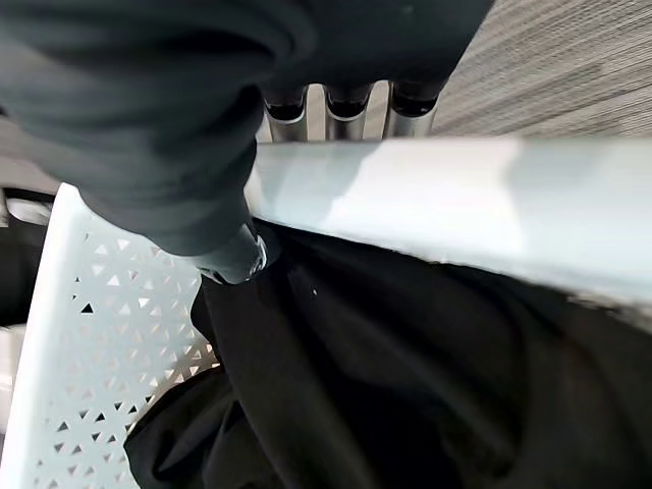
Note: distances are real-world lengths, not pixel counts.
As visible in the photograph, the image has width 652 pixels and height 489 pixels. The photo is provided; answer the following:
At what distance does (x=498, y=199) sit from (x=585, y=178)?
0.016 m

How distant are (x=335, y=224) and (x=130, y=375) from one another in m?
0.132

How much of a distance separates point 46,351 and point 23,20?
131mm

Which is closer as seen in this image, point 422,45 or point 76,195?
point 422,45

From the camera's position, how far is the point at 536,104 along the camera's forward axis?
0.482 m

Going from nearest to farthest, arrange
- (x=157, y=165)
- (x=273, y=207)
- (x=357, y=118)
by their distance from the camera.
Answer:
1. (x=157, y=165)
2. (x=273, y=207)
3. (x=357, y=118)

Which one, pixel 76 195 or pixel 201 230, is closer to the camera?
pixel 201 230

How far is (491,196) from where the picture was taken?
7.7 cm

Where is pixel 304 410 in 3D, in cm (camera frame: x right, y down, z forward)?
(-0.2, 4.8, 10.3)

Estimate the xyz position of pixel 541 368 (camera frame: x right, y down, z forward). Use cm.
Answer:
(6.3, 3.0, 8.8)

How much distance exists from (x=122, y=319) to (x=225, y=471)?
0.080 meters

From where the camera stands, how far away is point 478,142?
80 mm

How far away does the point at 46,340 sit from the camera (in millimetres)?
127

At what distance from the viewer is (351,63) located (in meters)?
0.079

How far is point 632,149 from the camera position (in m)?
0.064

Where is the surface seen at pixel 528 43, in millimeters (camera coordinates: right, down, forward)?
(331, -330, 487)

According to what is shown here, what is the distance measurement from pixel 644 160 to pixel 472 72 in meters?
0.591

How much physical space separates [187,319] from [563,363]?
0.527 feet

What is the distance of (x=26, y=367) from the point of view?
12.5cm

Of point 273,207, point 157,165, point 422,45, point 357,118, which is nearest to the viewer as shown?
point 157,165

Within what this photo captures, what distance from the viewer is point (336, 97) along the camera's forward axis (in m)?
0.119

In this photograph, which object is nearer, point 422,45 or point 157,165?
point 157,165

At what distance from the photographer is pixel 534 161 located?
0.071m
